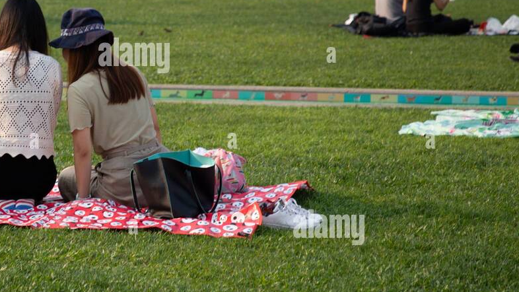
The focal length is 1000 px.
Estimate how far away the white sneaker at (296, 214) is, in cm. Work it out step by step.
Edge pixels: (263, 217), (322, 222)
Actual size parallel to the image plane ≈ 31.4 cm
Size in the image = √((322 − 263)² + (222 − 217)²) = 59 px
Depth = focal length × actual size ÷ size in the image = 1000 × 31.4 ÷ 59 = 532.2 cm
